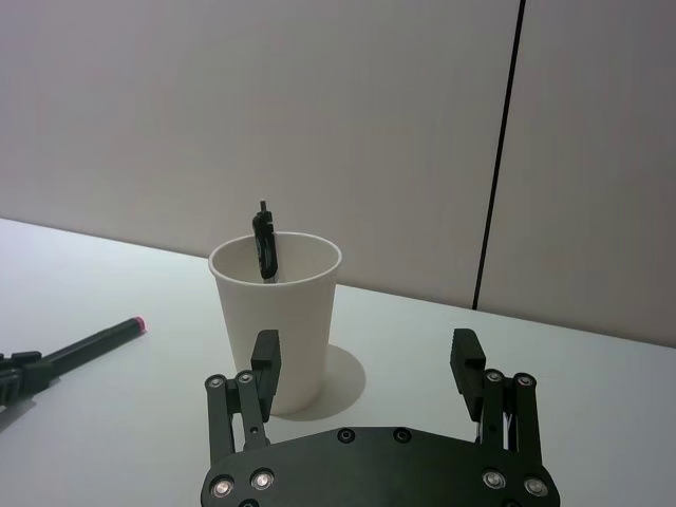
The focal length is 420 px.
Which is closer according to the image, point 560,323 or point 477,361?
point 477,361

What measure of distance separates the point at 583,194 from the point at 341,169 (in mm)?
229

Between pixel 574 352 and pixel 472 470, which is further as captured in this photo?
pixel 574 352

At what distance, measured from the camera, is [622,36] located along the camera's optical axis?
31.3 cm

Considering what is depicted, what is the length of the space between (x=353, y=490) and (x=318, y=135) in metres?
0.377

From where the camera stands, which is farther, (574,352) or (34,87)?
(34,87)

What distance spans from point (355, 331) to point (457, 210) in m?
0.155

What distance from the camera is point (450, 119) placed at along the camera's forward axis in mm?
380

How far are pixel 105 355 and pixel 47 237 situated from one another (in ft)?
1.121

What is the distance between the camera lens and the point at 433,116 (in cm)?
38.4

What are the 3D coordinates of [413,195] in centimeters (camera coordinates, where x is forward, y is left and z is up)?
(42.1, -7.4, 5.8)

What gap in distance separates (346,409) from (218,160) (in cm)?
32.4

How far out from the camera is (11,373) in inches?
11.67

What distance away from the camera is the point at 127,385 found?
0.322 metres

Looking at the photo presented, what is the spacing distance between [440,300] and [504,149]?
17.1cm

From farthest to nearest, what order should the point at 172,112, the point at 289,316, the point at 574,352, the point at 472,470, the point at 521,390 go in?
the point at 172,112
the point at 574,352
the point at 289,316
the point at 521,390
the point at 472,470

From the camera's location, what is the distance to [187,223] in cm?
54.0

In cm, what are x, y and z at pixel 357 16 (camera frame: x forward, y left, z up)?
(37.3, -1.6, 21.5)

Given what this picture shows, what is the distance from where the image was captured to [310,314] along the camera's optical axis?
0.262 meters

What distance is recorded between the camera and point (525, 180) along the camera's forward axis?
37.8cm

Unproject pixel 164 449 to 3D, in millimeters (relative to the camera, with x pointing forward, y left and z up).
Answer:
(267, 114, -127)

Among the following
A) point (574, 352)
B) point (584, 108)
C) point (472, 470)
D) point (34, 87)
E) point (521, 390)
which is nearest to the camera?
point (472, 470)

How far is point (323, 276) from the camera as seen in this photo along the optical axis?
254mm
